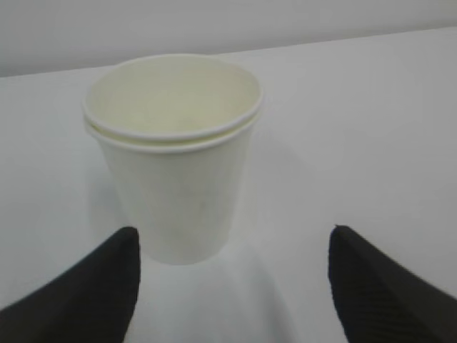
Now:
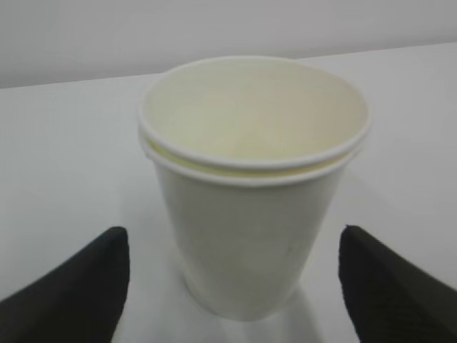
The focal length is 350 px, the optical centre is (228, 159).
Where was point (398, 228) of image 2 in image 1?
[317, 193]
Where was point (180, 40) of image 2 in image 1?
[147, 32]
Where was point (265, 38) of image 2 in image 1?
[227, 29]
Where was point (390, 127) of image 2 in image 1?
[328, 110]
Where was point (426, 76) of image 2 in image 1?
[370, 64]
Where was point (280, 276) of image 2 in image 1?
[202, 225]
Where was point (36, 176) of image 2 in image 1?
[13, 157]
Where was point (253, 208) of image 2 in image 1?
[165, 168]
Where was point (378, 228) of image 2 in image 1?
[300, 193]
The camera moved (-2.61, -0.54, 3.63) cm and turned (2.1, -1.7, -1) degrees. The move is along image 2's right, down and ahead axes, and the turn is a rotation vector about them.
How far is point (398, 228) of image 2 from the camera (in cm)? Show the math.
Same point in image 1: (317, 193)
Lens distortion: small
With the camera's turn undone = (317, 193) rotated by (-2.1, 1.7, 1) degrees = (328, 208)
Parallax in x = 328 - 398 = -70 px
Pixels from centre = 328 - 228 = 100 px
Depth = (focal length * move right - pixels from centre * move ahead) / parallax = (350 * (-2.61) - 100 * 3.63) / (-70) = (-913.5 - 363) / (-70) = -1276.5 / (-70) = 18.2 cm
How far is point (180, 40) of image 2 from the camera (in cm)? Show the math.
Same point in image 1: (147, 32)
Lens distortion: small
With the camera's turn undone = (147, 32) rotated by (-2.1, 1.7, 1) degrees = (161, 46)
Parallax in x = 161 - 180 = -19 px
Pixels from centre = 161 - 228 = -67 px
Depth = (focal length * move right - pixels from centre * move ahead) / parallax = (350 * (-2.61) - (-67) * 3.63) / (-19) = (-913.5 - (-243.21)) / (-19) = -670.29 / (-19) = 35.3 cm
